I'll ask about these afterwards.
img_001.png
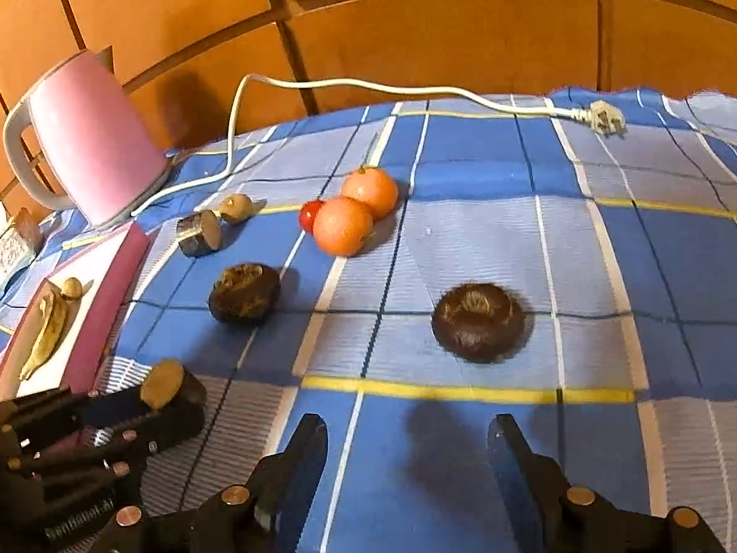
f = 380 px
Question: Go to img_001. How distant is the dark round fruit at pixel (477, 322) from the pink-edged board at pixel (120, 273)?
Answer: 29.8 cm

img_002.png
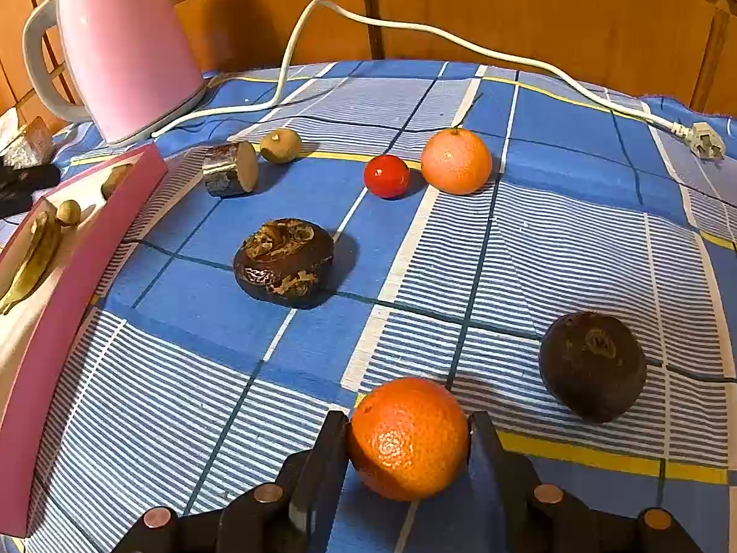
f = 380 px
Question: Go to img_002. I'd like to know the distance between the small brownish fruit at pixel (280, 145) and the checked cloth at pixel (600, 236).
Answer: 20.7 cm

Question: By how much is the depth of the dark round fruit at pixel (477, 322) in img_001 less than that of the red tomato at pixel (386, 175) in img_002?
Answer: 2.9 cm

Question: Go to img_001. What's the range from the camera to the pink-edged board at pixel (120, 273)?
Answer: 25.8 cm

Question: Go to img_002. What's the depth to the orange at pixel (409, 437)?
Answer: 10.0 cm

